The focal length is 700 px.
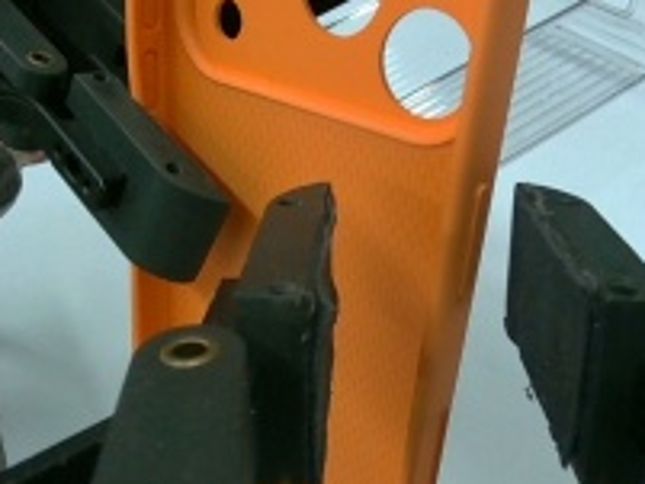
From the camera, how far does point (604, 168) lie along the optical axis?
13.89 inches

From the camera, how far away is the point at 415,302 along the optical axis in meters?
0.114

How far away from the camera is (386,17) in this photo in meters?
0.104

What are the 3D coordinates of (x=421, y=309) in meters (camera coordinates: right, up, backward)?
(0.016, -0.011, -0.113)

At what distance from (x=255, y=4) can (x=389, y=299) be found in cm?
5.6

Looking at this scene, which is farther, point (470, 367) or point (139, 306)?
point (470, 367)

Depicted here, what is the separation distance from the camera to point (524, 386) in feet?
0.925

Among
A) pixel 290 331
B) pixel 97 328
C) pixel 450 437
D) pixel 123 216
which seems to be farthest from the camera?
pixel 97 328

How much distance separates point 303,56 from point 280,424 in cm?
6.8

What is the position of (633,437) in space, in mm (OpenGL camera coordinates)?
(34, -22, -76)

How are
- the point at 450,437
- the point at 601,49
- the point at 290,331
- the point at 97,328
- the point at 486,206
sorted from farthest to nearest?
the point at 601,49
the point at 97,328
the point at 450,437
the point at 486,206
the point at 290,331

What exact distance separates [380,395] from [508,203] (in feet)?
0.819

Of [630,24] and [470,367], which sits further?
[630,24]

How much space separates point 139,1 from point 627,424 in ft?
0.349

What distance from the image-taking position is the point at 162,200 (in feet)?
0.401

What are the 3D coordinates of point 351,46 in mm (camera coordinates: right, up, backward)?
(5, 31, -110)

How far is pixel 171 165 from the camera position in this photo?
0.125m

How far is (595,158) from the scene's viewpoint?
1.180 ft

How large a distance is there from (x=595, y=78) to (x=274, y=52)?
333mm

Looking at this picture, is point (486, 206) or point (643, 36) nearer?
point (486, 206)

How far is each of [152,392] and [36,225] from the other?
42.7 centimetres

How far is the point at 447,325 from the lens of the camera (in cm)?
10.4

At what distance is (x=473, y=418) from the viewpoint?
279mm
